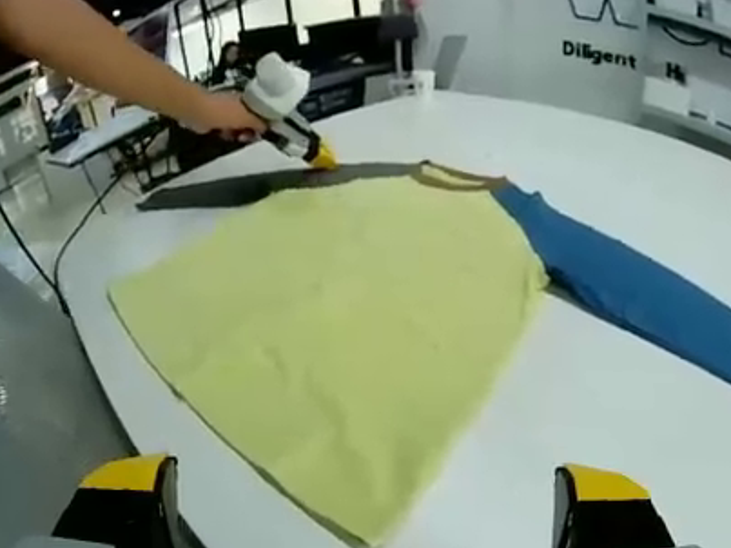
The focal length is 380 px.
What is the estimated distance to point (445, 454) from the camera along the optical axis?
0.614ft

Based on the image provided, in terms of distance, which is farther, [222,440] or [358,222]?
[358,222]

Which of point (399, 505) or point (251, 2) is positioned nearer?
point (399, 505)

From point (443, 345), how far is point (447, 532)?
12.8 centimetres

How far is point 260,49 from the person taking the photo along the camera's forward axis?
259.0cm

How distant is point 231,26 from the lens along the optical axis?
443.3 centimetres

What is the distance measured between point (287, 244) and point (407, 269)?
0.130m

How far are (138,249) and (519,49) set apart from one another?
8.837 feet

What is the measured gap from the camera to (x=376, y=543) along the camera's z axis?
0.149 m

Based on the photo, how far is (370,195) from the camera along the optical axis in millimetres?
463

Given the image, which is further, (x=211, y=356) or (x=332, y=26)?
(x=332, y=26)

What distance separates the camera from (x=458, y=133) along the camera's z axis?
690 mm

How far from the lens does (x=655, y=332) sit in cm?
23.3

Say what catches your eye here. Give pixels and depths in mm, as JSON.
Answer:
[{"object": "blue sleeve", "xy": [661, 305], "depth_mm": 256}, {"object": "black sleeve", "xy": [231, 187], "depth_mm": 556}]

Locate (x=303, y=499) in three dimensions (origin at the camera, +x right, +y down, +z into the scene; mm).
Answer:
(-31, 115, 170)

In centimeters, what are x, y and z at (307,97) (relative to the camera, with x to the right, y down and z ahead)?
(-35.5, -111.4, 221.3)

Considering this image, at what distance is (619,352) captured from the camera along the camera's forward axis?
22.8cm

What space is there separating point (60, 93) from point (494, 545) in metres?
5.536
